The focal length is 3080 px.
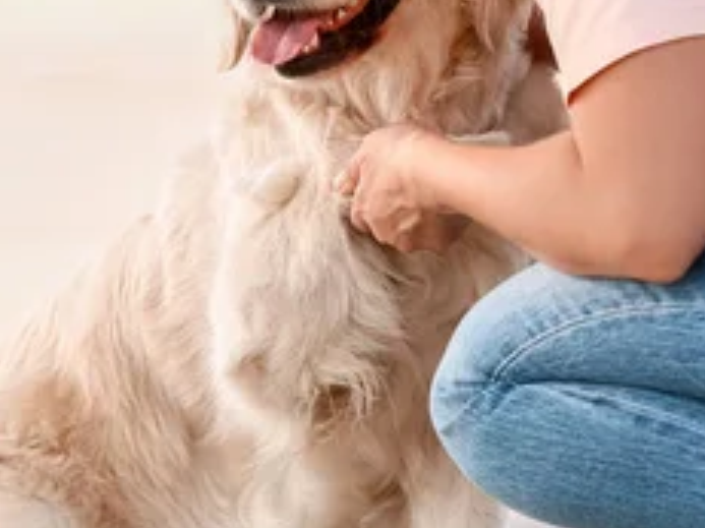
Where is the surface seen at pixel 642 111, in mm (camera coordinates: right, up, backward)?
(283, 150, -3038)

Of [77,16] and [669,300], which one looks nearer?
[669,300]

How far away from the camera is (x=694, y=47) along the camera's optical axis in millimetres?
3019

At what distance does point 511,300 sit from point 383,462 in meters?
0.64

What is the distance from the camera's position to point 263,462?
4.04 meters

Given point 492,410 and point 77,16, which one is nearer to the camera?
point 492,410

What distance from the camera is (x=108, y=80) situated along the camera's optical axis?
17.7 meters

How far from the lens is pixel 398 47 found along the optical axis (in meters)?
4.02

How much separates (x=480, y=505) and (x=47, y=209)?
7875 millimetres

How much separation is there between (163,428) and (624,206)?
1173 millimetres

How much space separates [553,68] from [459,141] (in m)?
0.54

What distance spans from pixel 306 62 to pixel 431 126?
0.20 meters

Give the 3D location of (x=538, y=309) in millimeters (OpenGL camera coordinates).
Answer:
(200, -49, -3349)

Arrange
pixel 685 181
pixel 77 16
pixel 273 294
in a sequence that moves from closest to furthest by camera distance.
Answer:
pixel 685 181 → pixel 273 294 → pixel 77 16

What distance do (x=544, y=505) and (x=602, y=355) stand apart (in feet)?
0.73

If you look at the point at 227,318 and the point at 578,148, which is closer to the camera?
the point at 578,148

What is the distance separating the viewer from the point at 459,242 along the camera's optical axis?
395 centimetres

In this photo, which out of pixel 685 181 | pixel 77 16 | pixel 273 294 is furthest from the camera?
pixel 77 16

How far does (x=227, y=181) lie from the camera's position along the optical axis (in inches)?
160

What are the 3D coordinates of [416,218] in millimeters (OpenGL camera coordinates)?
(74, 53, -3562)

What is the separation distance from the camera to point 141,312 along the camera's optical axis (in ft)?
13.6

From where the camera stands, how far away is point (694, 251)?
125 inches

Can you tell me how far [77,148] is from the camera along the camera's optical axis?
14.0 metres
